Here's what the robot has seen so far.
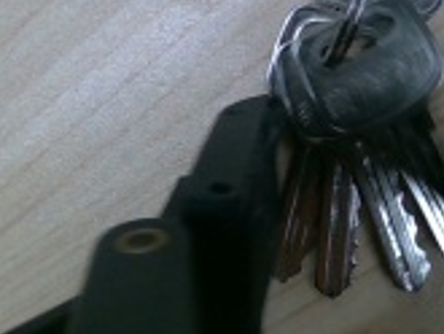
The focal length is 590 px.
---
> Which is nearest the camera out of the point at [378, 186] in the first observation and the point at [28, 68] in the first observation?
point at [378, 186] in the first observation
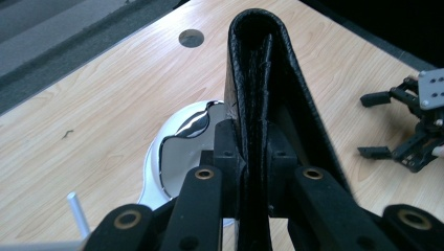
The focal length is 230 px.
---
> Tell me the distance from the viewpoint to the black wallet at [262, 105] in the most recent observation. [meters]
0.091
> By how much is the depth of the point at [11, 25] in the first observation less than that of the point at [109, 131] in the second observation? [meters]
0.236
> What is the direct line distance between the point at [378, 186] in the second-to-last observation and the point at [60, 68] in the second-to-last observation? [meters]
0.064
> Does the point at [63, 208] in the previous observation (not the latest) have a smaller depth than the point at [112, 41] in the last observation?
Yes.
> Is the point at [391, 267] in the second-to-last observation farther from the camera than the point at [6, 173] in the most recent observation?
No.
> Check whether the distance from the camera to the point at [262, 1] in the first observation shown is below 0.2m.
Yes.
